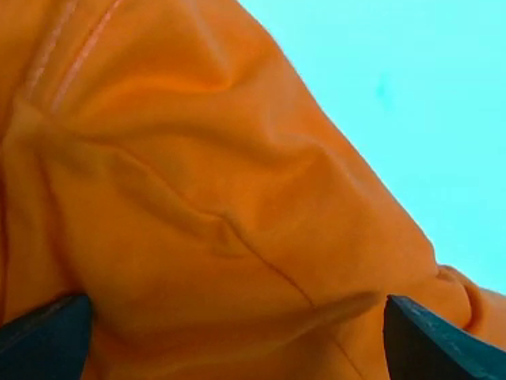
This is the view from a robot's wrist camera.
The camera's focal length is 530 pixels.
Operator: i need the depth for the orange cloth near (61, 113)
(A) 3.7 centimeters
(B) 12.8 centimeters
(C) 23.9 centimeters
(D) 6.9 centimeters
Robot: B
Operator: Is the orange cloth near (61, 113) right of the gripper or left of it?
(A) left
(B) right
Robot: A
